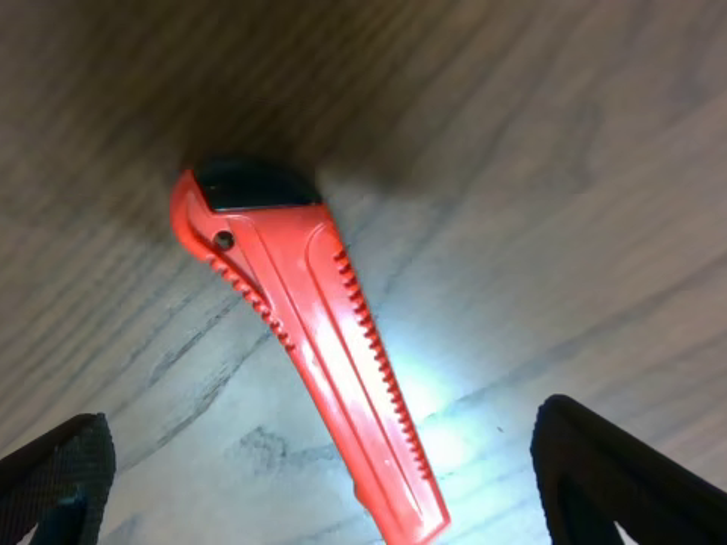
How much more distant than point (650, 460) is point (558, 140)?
Approximately 70 mm.

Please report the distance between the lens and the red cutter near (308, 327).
Approximately 131 mm.

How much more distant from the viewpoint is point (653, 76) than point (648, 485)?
Approximately 75 mm.

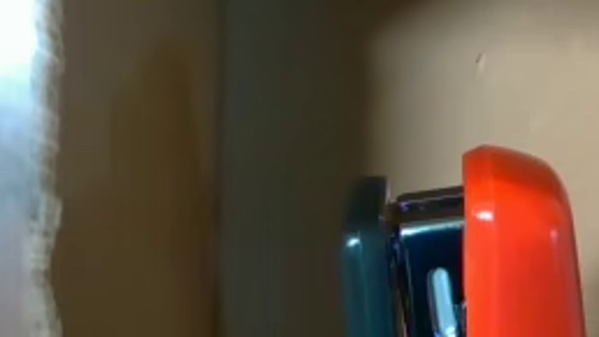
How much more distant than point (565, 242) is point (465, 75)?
Approximately 133 mm.

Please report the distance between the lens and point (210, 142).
Approximately 194 mm.

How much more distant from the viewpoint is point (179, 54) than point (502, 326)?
Approximately 99 mm.

